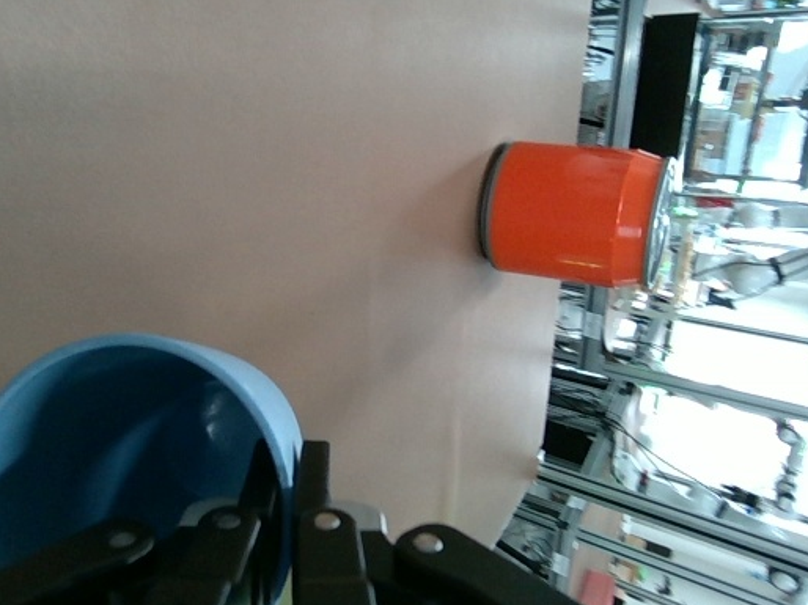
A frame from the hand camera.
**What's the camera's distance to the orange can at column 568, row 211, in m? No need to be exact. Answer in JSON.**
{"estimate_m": 0.73}

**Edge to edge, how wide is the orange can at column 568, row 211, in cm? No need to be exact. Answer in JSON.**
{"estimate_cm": 22}

